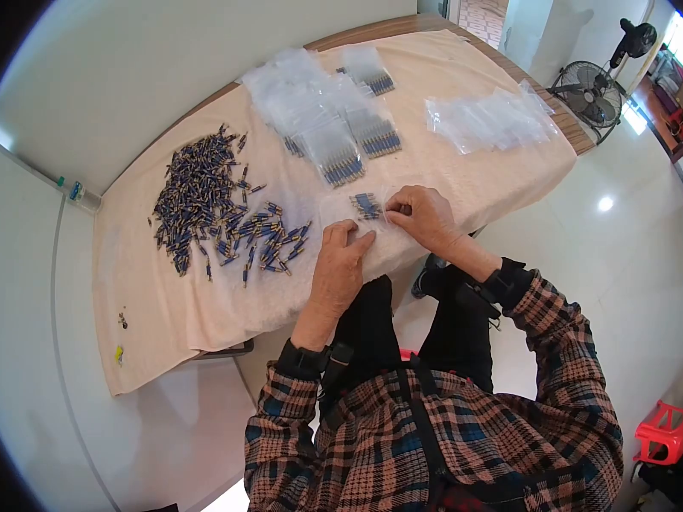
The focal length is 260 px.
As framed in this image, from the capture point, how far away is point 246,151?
1.645 feet

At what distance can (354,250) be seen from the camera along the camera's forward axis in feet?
1.156

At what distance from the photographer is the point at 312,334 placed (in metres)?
0.342

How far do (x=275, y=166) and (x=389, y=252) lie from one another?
0.891 ft

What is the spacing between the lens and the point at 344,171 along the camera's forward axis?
1.403 ft

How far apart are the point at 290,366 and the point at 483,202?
0.387 m

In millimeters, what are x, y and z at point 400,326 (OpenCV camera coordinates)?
(249, 301, 1080)

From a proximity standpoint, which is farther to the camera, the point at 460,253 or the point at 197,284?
the point at 197,284

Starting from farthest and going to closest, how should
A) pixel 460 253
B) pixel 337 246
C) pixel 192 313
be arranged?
pixel 192 313 > pixel 337 246 > pixel 460 253

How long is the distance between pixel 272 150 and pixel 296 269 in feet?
0.834

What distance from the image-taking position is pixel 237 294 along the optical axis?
41.8cm

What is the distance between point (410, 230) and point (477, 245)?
0.096m

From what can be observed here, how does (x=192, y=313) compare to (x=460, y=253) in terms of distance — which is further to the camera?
(x=192, y=313)

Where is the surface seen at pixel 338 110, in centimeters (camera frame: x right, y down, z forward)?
(-0.9, -26.5, 42.5)

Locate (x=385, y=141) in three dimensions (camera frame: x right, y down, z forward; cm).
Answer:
(7.5, -20.5, 43.1)

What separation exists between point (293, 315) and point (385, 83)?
0.498m

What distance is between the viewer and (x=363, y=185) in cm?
42.3

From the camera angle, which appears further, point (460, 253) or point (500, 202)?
point (500, 202)

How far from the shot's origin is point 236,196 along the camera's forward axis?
471 mm

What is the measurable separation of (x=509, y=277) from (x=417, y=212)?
150 millimetres

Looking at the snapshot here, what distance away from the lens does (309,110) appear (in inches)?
16.40

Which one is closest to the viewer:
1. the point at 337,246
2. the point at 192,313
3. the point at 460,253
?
the point at 460,253

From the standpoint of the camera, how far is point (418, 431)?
21.3cm
